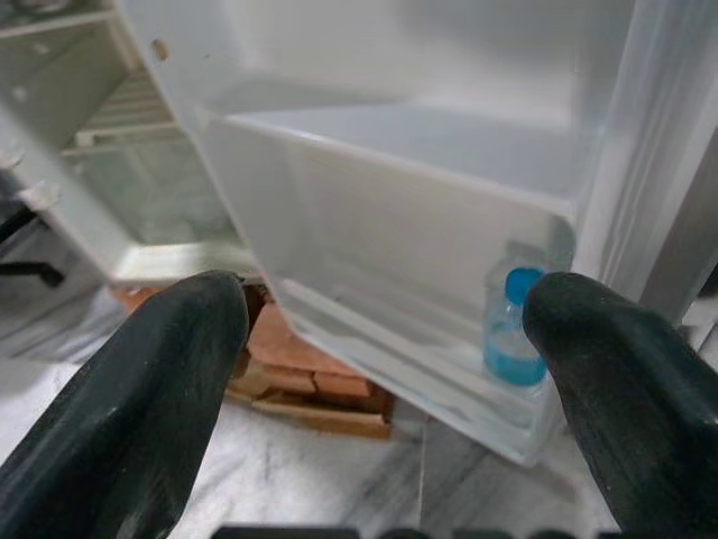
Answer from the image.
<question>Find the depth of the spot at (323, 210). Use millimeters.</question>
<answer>Estimated at 511 millimeters.</answer>
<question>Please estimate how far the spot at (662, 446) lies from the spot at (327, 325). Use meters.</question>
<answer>Just about 0.490 meters.</answer>
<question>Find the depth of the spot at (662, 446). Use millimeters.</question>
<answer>Roughly 62 millimeters from the viewpoint.</answer>
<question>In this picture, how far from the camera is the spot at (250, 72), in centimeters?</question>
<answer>39.3 centimeters from the camera.</answer>
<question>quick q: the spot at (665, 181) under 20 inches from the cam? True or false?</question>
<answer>true</answer>
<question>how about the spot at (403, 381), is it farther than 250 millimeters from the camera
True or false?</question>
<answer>true</answer>
